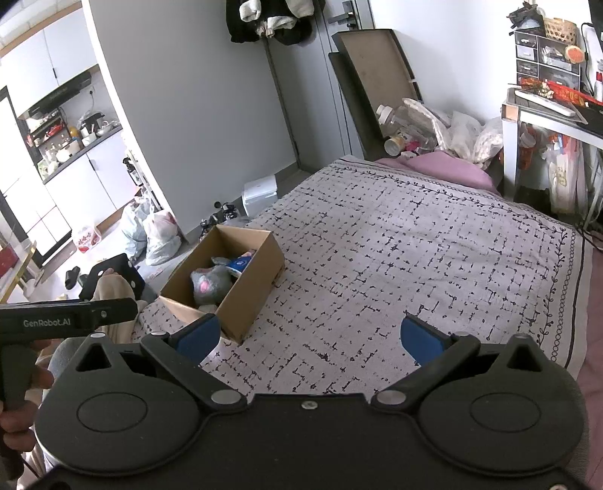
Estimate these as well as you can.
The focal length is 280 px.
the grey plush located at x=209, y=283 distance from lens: 18.4 in
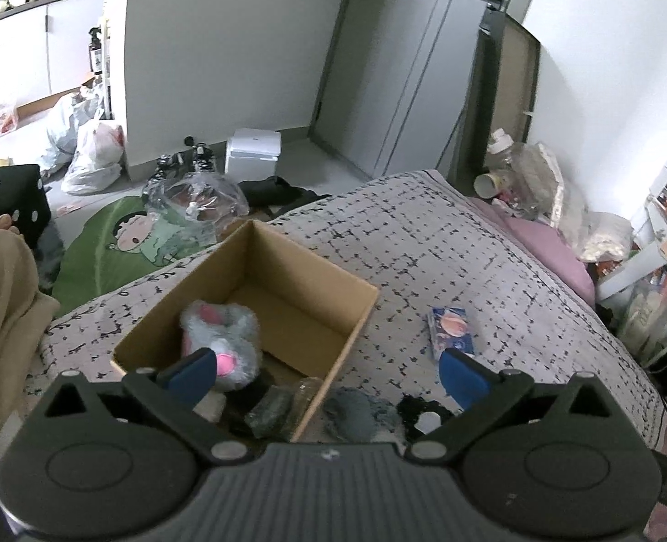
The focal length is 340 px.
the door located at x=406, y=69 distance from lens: 43.4 in
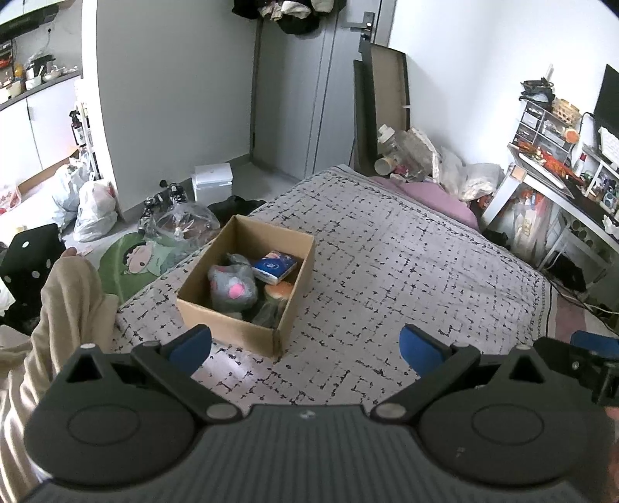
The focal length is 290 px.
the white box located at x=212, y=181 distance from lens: 52.3 in
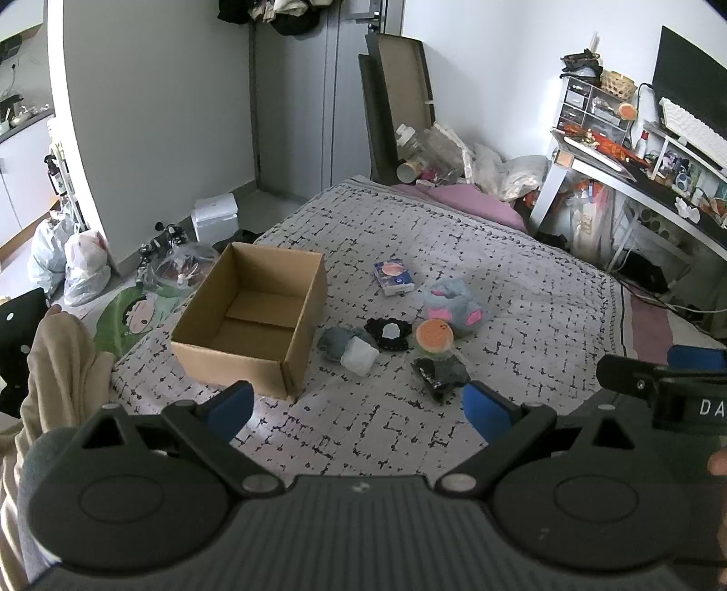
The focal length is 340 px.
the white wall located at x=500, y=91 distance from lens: 35.4 in
